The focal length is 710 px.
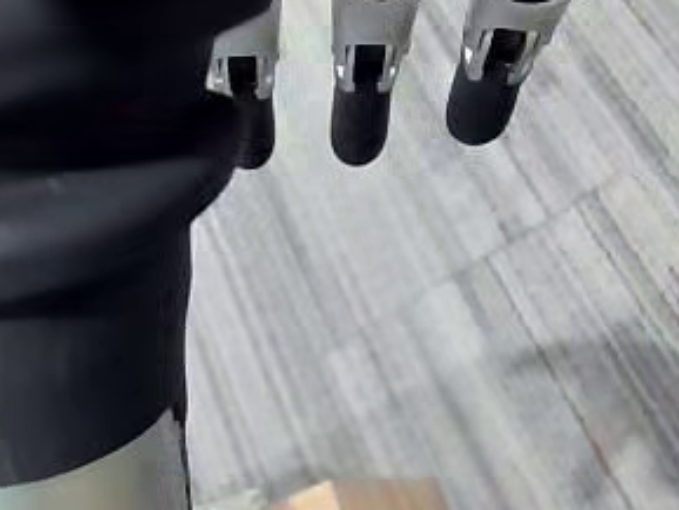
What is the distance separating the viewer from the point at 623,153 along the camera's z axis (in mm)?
633

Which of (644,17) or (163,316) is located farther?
(644,17)

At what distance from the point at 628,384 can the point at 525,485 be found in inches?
4.48

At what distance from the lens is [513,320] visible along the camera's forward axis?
0.633 m

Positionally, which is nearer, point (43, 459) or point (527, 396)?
point (43, 459)

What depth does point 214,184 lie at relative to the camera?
6.3cm

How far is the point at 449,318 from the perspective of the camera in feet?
2.158

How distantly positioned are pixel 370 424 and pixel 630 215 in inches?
11.12

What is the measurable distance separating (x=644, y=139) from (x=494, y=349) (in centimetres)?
20.7

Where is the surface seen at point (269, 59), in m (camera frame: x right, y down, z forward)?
(-0.014, -0.039, 0.147)

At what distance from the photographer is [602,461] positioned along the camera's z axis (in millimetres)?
577

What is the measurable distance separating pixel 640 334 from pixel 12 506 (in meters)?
0.593

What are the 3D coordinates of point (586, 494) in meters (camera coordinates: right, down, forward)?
(0.192, 0.189, 0.575)

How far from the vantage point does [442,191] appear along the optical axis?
69.1 centimetres

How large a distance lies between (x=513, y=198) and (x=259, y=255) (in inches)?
10.45

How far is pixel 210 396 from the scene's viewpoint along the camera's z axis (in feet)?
2.472

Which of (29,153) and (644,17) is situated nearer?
(29,153)

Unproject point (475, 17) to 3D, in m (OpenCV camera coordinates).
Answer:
(0.027, -0.048, 0.154)

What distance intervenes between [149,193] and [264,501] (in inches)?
27.08

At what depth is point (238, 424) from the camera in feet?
2.390

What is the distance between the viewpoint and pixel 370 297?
69.8cm
